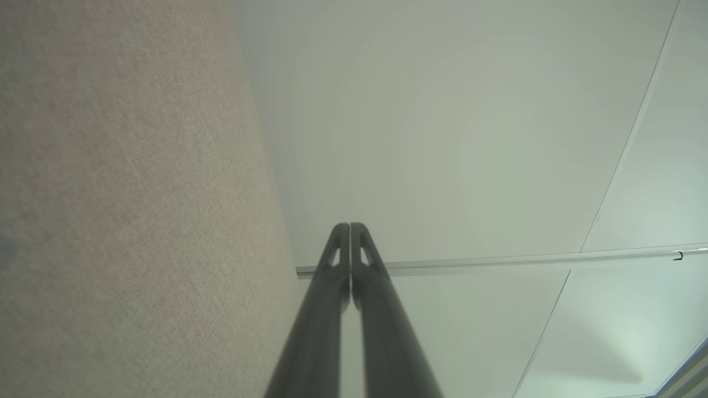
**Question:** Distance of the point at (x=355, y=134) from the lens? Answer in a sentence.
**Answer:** The distance from the camera to the point at (x=355, y=134) is 69.2 centimetres.

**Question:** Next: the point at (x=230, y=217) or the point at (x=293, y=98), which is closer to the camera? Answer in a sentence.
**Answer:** Of the point at (x=293, y=98) and the point at (x=230, y=217), the one nearer the lens is the point at (x=230, y=217).

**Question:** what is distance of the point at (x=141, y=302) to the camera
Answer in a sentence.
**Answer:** The camera sees the point at (x=141, y=302) at a depth of 16.0 centimetres.

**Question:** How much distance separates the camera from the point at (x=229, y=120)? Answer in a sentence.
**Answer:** From the lens, the point at (x=229, y=120) is about 29.0 centimetres away.

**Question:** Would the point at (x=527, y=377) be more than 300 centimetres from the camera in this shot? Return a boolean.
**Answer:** False

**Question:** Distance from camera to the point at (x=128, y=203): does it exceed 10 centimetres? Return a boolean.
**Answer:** True

